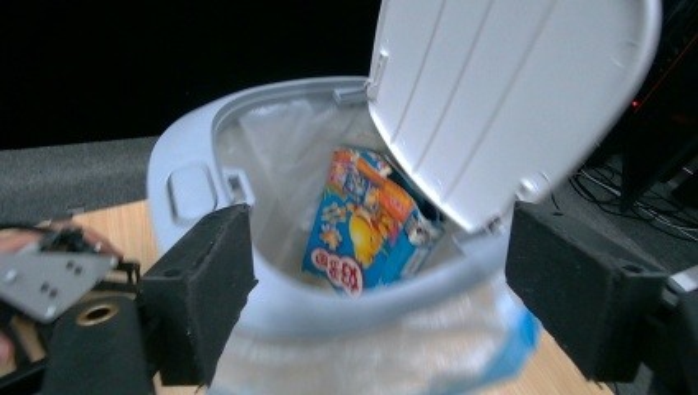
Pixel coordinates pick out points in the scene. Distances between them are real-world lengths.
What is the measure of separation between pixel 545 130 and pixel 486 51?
53mm

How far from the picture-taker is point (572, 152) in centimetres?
15.2

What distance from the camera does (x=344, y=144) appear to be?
1.028 ft

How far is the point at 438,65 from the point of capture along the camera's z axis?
21.6 centimetres

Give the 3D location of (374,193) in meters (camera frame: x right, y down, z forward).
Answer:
(0.022, -0.003, 0.308)

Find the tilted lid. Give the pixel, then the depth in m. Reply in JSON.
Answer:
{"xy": [494, 89], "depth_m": 0.184}

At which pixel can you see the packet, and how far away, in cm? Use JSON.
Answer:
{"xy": [366, 223], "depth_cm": 32.2}

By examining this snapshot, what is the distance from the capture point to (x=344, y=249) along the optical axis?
0.35m

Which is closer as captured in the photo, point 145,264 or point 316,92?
point 316,92

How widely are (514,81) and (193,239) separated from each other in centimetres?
16.2

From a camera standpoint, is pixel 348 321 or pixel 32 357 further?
pixel 32 357

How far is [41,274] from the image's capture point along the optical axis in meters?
0.26

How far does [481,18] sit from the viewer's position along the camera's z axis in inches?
7.21

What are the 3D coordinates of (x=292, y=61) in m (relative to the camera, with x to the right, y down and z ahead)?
(-0.210, -0.506, 1.335)

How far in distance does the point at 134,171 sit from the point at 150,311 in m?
1.44

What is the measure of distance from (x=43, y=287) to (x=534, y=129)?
33.5cm

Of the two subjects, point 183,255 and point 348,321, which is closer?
point 183,255

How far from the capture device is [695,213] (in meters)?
1.68

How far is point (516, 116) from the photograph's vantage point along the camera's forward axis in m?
0.17
